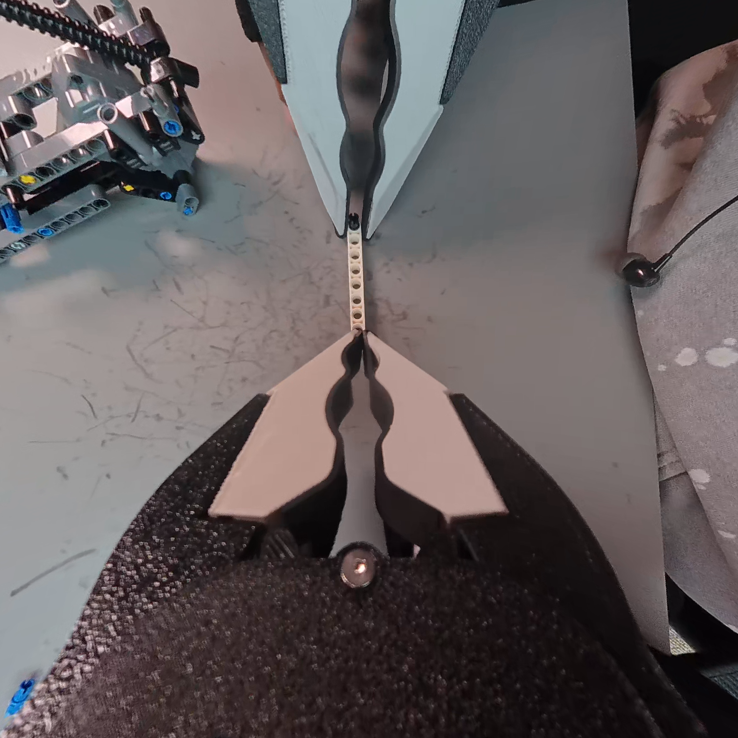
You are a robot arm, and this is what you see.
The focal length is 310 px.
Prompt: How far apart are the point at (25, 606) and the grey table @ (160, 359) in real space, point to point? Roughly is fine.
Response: ~14 centimetres

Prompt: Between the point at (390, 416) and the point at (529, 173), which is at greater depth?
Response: the point at (529, 173)

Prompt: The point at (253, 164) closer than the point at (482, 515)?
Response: no

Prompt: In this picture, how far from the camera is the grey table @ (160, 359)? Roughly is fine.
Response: ~17 centimetres

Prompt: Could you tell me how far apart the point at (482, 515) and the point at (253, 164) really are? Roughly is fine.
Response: ~20 centimetres

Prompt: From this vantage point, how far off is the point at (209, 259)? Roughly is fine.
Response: ~17 centimetres

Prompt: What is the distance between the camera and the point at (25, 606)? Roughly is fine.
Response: ~15 centimetres

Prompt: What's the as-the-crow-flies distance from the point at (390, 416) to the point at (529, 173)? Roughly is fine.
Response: ~17 centimetres

